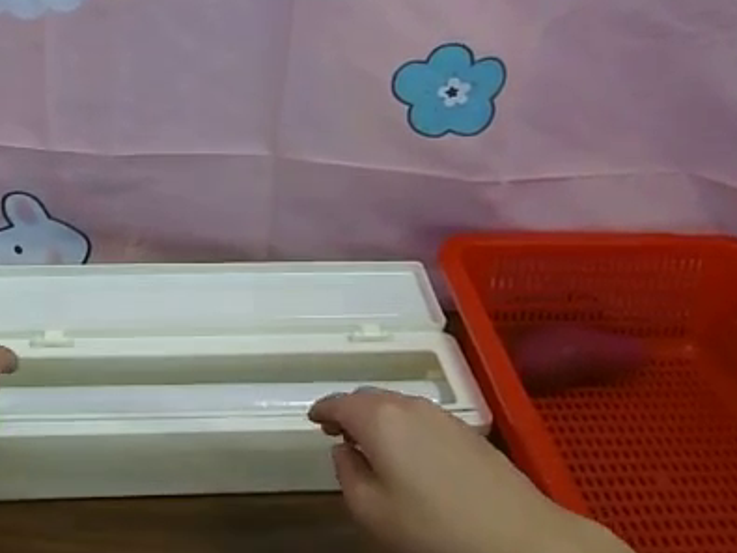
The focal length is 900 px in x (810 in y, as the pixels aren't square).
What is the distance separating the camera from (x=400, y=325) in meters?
0.664

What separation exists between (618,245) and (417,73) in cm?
23.1

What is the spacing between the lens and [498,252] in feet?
2.351

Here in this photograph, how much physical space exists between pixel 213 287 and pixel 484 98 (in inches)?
9.89

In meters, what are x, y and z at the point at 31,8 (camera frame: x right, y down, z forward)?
(-0.240, -0.212, 0.595)

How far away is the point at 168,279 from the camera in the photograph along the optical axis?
0.666 m

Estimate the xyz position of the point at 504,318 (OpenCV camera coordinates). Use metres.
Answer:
(0.105, 0.034, 0.761)

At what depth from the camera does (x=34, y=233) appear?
722 mm

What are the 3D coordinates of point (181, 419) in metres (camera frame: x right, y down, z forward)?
(-0.116, 0.098, 0.564)

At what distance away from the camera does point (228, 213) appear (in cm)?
72.9

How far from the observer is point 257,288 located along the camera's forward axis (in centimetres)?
67.5

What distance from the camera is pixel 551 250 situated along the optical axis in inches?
28.91

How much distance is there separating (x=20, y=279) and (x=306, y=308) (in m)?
0.211

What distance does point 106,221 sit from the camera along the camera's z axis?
2.371ft

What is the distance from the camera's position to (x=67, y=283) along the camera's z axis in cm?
63.0
